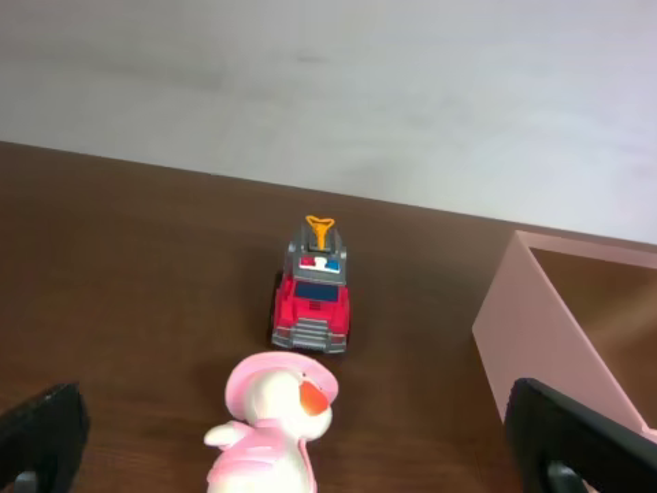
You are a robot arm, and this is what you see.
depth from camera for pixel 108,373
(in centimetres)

I'd say 29.0 cm.

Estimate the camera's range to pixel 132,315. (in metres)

The camera is 0.341 m from pixel 132,315.

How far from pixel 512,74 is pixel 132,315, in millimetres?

Close to 500 mm.

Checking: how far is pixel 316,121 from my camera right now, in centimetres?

Roughly 57.6 cm from the viewpoint.

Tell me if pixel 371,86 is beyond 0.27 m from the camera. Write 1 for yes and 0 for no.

1

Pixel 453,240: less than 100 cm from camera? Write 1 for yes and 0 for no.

1

